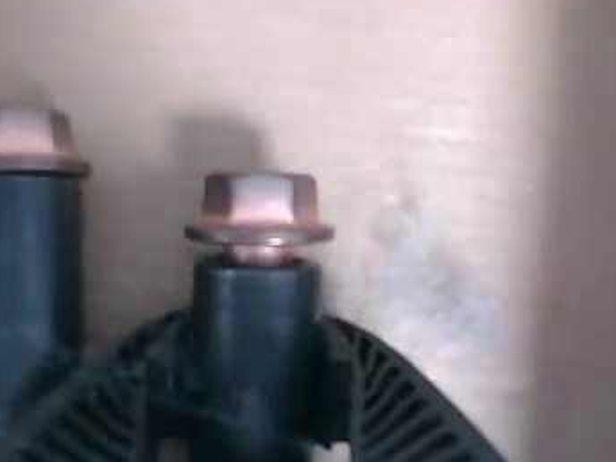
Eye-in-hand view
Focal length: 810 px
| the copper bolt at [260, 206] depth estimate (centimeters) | 10.3 |
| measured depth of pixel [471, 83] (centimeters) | 14.0 |
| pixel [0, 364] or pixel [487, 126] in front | pixel [0, 364] |
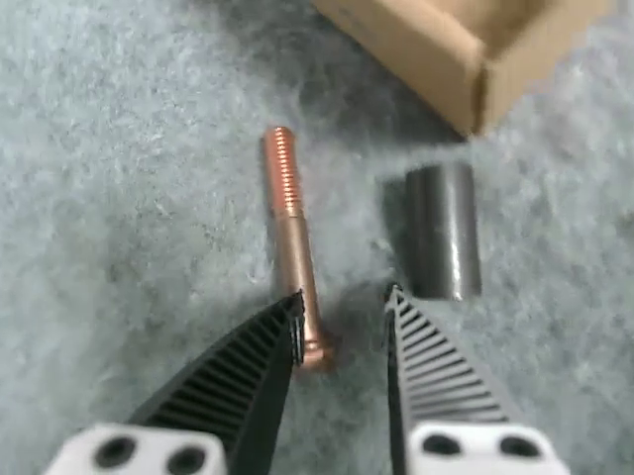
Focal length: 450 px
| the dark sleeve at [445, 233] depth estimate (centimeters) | 11.7 |
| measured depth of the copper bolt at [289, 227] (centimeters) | 13.6 |
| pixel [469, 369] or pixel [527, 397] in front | pixel [469, 369] |
